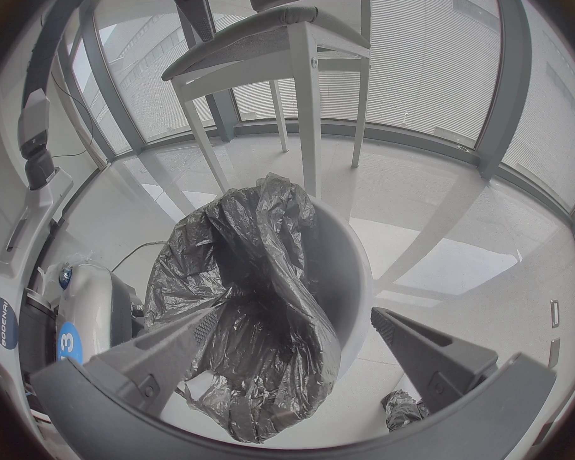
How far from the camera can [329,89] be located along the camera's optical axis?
0.65m

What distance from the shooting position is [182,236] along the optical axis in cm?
18.0

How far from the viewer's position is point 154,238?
53.6cm

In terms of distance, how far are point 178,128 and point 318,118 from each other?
1530mm

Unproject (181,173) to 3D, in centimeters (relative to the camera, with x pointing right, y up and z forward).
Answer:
(-59.5, 31.4, 79.8)

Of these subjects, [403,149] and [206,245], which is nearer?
[206,245]

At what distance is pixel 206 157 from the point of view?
430 millimetres

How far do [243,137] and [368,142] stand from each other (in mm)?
729

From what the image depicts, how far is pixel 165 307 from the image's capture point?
0.14 metres

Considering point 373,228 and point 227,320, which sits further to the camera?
point 373,228

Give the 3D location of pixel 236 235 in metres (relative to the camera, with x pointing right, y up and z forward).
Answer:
(-0.064, -0.006, 0.198)

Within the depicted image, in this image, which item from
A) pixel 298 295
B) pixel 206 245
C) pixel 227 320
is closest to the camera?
pixel 298 295

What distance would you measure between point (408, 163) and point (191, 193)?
3.158ft

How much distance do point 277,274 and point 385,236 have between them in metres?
0.40

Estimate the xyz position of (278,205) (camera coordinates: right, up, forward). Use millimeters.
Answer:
(-9, 26, 172)

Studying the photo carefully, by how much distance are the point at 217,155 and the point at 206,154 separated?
48.8cm

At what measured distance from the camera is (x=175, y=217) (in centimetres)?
58.4

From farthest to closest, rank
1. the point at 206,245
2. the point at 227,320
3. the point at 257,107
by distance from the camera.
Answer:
the point at 257,107, the point at 206,245, the point at 227,320

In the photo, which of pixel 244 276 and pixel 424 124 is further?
pixel 424 124

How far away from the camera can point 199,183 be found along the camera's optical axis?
695 mm

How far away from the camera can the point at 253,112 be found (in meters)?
0.89

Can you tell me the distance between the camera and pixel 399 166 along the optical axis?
0.57 metres

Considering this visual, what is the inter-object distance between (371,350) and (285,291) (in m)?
0.30
